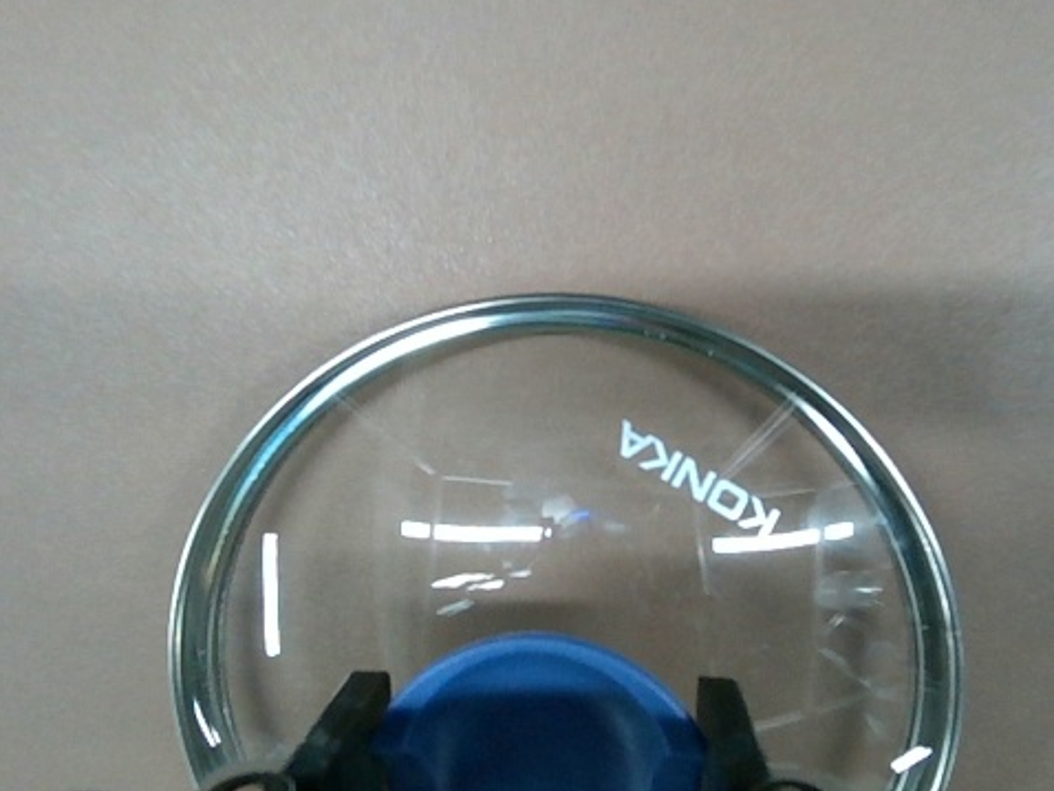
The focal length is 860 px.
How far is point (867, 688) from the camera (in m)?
0.20
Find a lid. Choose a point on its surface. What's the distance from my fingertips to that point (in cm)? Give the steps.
Where the fingertips would meet: pixel (541, 751), depth ≈ 16.4 cm
Lid: pixel (605, 472), depth ≈ 19.1 cm
Ahead = object depth - fingertip depth = 19.1 - 16.4 = 2.7 cm
Right of the fingertips ≈ 1.2 cm
Down from the fingertips ≈ -5.2 cm
Straight-line distance = √(ahead² + right² + down²) = √(2.7² + 1.2² + (-5.2)²) = 6.0 cm
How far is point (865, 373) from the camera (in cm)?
19.3
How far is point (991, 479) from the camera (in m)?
0.20
